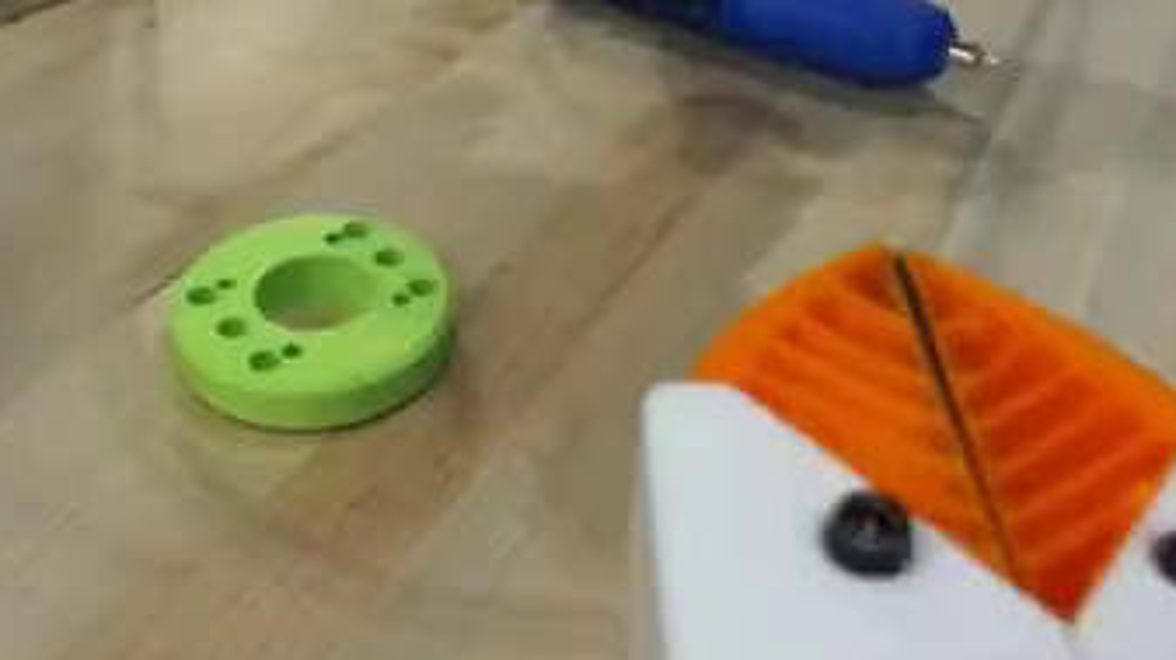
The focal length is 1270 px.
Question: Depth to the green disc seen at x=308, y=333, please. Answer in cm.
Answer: Approximately 39.3 centimetres.

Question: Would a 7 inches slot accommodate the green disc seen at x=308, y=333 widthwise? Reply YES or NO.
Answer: YES.

